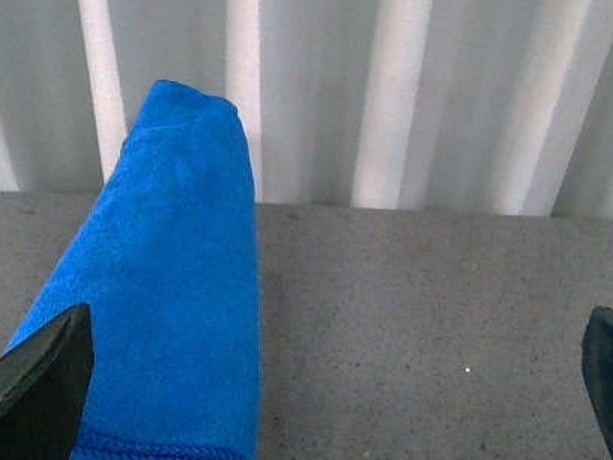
Not the pixel distance, the real one: how far is the point at x=184, y=0 from the point at x=424, y=44, in meters? Round it. Format: JSON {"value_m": 0.24}
Point to the towel. Format: JSON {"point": [166, 286]}
